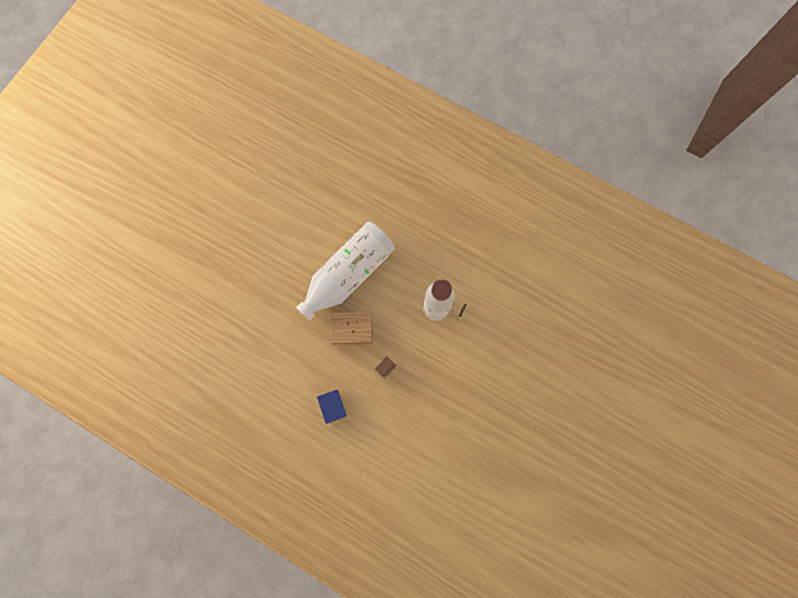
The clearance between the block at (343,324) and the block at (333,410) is 7.6 cm.
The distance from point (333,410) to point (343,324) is 14.1 cm.
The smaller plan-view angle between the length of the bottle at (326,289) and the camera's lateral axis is 46 degrees.
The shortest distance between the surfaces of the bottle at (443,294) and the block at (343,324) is 8.9 cm.
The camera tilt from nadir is 12 degrees.
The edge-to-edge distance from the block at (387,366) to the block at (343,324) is 3.5 cm.
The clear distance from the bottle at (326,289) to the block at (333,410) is 12.2 cm.
